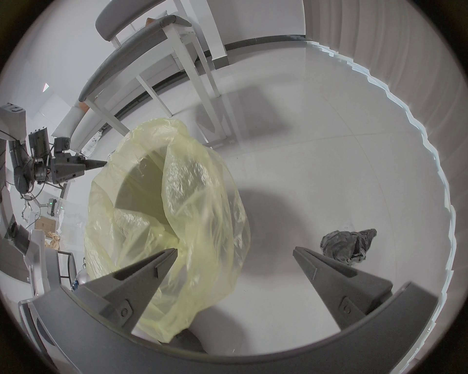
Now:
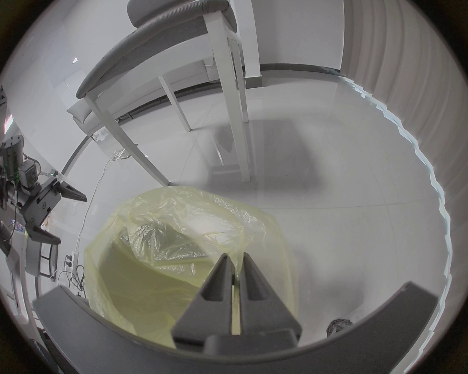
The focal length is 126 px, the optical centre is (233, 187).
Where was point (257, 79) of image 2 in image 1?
[224, 59]
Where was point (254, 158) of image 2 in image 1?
[228, 121]
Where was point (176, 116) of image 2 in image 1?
[158, 107]
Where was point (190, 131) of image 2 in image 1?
[172, 116]
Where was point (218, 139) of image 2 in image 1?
[196, 115]
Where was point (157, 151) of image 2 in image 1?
hidden
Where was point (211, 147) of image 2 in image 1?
[192, 122]
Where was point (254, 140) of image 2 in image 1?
[226, 108]
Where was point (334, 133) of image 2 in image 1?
[296, 88]
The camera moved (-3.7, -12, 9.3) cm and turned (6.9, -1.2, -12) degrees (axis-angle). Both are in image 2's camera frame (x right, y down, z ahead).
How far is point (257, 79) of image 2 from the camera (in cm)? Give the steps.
Same point in image 1: (224, 59)
Lens distortion: too large to triangulate
Depth ≈ 81.4 cm
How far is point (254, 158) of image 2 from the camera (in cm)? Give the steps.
Same point in image 1: (228, 121)
Lens distortion: too large to triangulate
Depth ≈ 46.9 cm
